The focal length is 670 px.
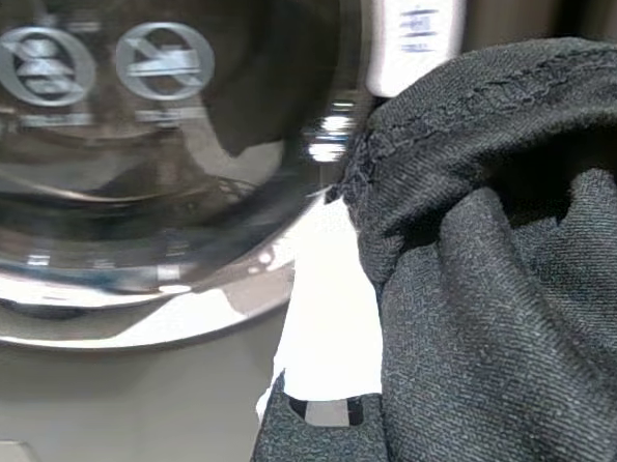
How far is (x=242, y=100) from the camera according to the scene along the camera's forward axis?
46.0cm

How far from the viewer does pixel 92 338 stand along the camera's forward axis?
56.4 cm

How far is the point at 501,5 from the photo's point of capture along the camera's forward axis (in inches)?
16.94

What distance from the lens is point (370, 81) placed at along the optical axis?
0.45 metres

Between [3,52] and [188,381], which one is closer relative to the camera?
[3,52]

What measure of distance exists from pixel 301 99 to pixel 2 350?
34.0 cm

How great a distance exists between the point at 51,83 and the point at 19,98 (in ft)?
0.08

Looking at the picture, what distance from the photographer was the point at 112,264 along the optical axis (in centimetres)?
53.1

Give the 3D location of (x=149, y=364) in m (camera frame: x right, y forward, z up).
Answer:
(-0.144, 0.607, -0.121)

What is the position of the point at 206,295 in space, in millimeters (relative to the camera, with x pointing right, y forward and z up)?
(-83, 548, -53)

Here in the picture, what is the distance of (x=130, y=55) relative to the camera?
1.400 feet

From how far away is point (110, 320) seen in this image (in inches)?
21.88

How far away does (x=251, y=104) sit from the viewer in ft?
1.52

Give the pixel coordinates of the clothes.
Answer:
(543, 312)

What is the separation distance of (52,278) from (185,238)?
0.362ft

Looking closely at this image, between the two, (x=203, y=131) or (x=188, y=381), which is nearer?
(x=203, y=131)

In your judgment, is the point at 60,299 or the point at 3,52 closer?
the point at 3,52

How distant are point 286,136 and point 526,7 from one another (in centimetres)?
18.2
